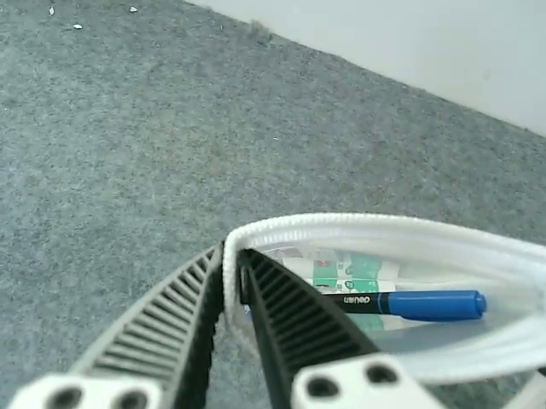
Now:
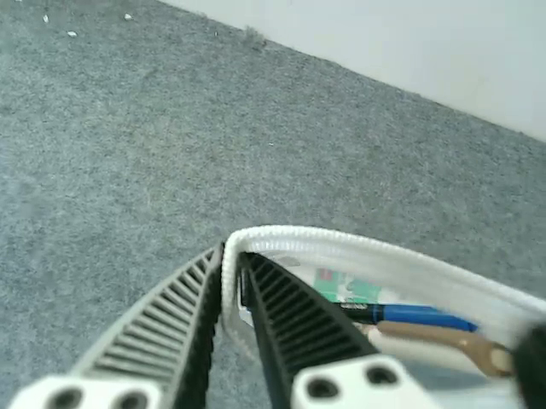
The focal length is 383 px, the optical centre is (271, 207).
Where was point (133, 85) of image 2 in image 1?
[138, 79]
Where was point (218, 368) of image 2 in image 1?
[220, 360]
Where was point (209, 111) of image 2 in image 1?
[214, 105]
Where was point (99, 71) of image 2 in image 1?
[104, 64]
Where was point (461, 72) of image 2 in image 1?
[468, 67]
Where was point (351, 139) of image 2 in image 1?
[355, 134]
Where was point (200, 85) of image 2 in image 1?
[205, 79]
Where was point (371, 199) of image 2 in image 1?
[375, 195]
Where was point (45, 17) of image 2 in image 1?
[51, 9]
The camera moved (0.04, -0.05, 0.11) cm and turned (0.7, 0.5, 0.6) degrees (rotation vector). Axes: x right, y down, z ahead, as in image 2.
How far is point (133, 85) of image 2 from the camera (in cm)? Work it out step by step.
In image 1: (138, 79)
Lens distortion: small
With the camera's turn undone = (138, 79) rotated by (-0.7, -0.5, -0.6) degrees = (133, 85)
Disparity in x = 133 - 133 = 0 px, too small to triangulate
Depth: about 36.9 cm
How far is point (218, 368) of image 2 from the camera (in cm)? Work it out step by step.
In image 1: (220, 360)
Lens distortion: small
With the camera's turn undone = (220, 360) rotated by (-0.7, -0.5, -0.6) degrees = (218, 366)
Disparity in y = 366 - 368 = -2 px, too small to triangulate
Depth: about 26.4 cm
